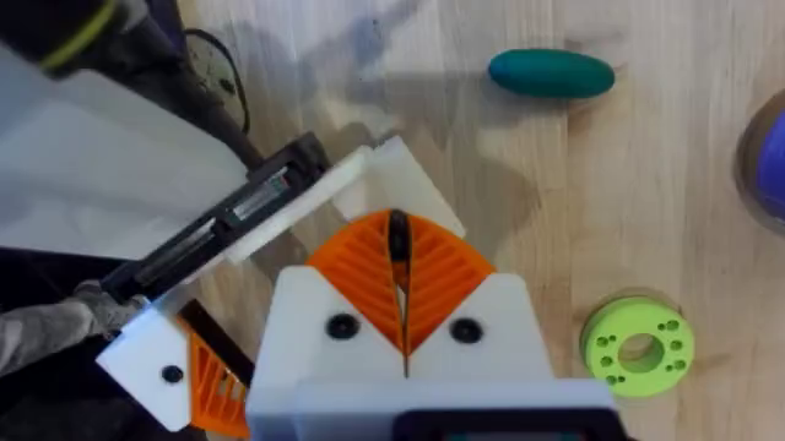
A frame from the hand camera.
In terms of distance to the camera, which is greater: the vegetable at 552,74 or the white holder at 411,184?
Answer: The vegetable is further.
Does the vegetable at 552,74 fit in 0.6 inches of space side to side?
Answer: No
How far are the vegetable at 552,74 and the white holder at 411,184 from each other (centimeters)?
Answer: Approximately 18.0 centimeters.
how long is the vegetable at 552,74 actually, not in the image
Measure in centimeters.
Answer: Probably 8.9 centimeters.
